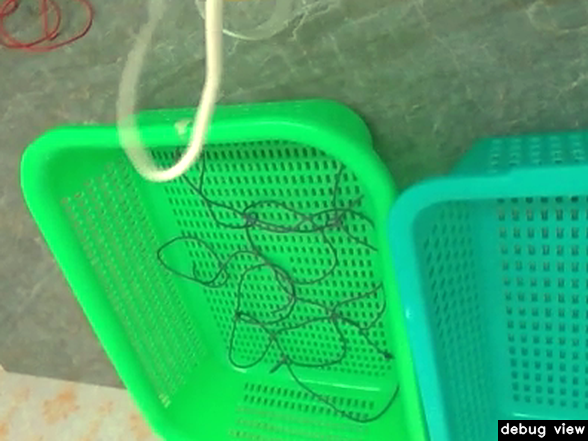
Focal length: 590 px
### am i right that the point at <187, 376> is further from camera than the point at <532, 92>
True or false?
True.

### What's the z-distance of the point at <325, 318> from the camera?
52.5 cm.

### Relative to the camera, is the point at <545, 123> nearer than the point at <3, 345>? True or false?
True.

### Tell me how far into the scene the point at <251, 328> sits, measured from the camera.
57.0 cm.

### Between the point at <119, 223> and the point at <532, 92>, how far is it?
31.8 cm.

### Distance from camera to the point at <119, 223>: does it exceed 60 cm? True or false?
False.

